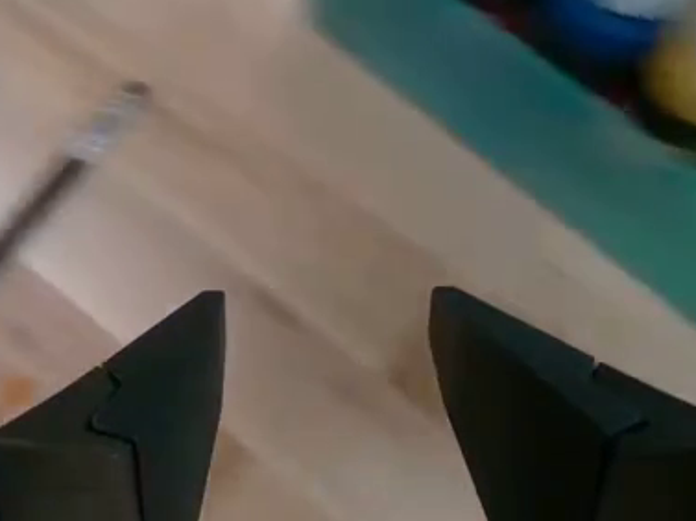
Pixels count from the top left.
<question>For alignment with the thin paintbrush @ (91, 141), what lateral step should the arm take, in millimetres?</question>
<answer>Just about 79 mm left.</answer>
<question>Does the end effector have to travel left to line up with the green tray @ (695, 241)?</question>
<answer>no</answer>
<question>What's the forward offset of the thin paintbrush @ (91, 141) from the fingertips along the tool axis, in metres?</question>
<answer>Something like 0.113 m.</answer>
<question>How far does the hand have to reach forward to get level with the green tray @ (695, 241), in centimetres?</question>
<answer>It's 6.0 cm.</answer>
